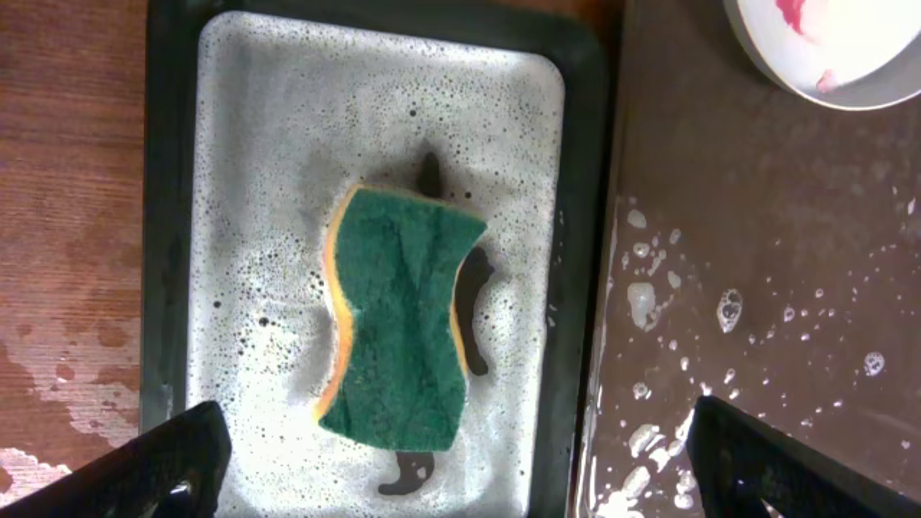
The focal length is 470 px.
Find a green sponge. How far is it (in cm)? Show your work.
Pixel: (405, 324)
Opposite edges: (380, 447), (410, 193)
Apparent size = √((410 − 380)² + (447 − 193)²) = 256 px
Physical size ≈ 11.6 cm
Depth = focal length × physical size / apparent size = 470 × 11.6 / 256 = 21.3 cm
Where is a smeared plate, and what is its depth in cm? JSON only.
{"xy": [835, 51], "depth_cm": 27.7}
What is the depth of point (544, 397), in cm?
25.4
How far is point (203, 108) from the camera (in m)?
0.209
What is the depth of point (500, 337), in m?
0.248
